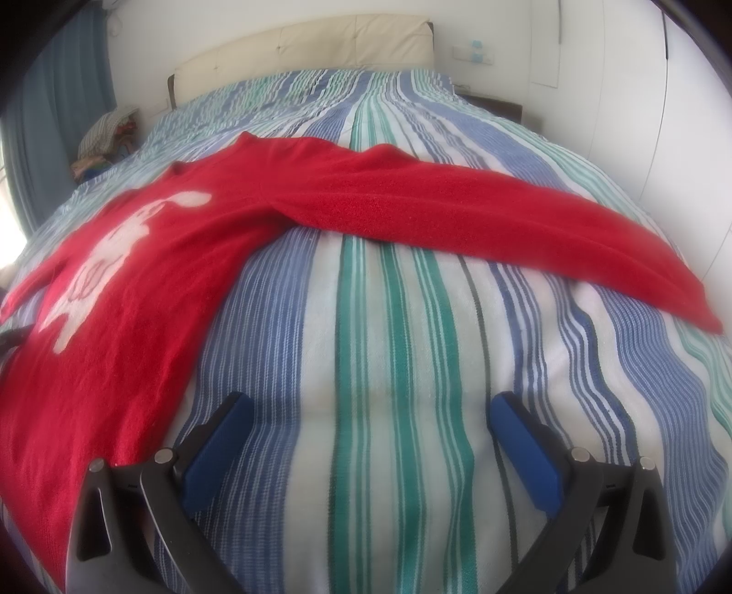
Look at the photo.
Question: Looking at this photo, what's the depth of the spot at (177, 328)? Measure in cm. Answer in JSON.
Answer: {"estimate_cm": 10.6}

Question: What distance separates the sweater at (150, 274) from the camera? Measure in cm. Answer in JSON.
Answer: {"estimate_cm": 13.5}

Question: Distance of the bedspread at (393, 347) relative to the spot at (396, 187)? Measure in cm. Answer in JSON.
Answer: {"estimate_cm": 11.6}

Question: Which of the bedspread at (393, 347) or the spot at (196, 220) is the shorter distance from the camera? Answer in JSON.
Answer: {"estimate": "bedspread at (393, 347)"}

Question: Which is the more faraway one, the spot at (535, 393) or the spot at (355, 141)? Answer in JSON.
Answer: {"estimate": "spot at (355, 141)"}

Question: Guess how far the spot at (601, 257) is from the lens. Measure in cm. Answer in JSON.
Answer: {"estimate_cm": 11.1}

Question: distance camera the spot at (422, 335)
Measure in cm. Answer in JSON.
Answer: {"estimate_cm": 10.2}

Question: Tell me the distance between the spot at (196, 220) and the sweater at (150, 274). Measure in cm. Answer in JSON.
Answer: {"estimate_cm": 5.9}

